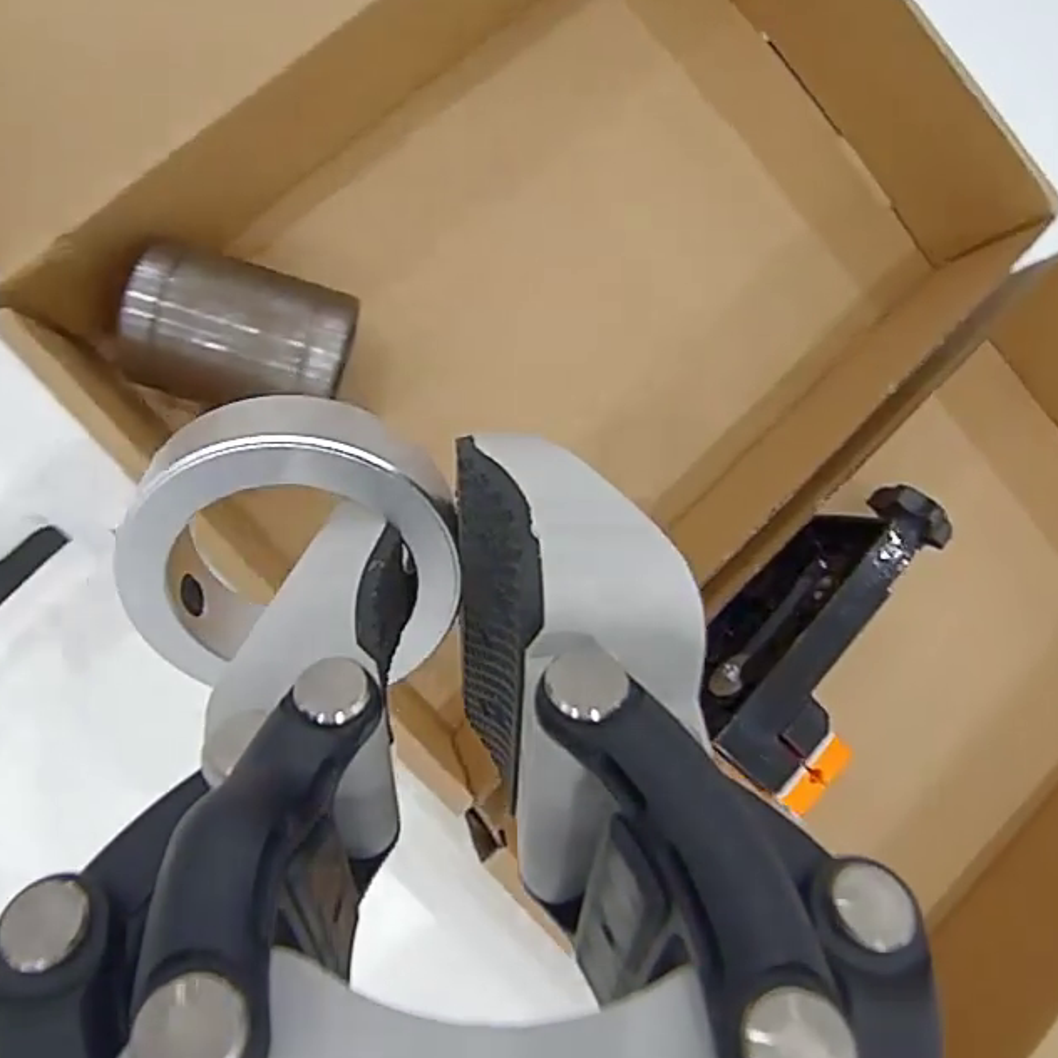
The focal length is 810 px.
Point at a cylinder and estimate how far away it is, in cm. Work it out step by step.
Location: (213, 330)
Edge pixels: (120, 302), (343, 369)
Size in the image = sqrt((343 - 120)**2 + (369 - 302)**2) = 233 px
Physical size ~ 7.1 cm
Distance = focal length * physical size / size in the image = 810 * 7.1 / 233 = 24.7 cm
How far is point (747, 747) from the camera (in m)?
0.271
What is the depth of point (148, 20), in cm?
25.7
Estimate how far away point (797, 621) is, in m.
0.284
